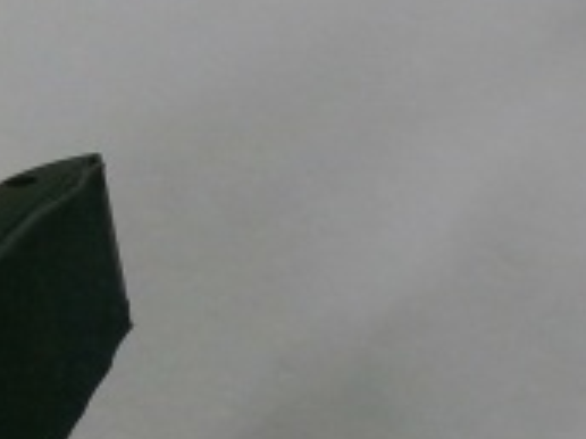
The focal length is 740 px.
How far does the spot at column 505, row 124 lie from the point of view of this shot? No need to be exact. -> 18 centimetres
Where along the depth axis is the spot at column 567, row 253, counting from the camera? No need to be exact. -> 16 centimetres
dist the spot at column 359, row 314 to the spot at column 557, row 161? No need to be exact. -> 6 centimetres
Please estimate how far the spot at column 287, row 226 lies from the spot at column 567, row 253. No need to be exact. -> 6 centimetres
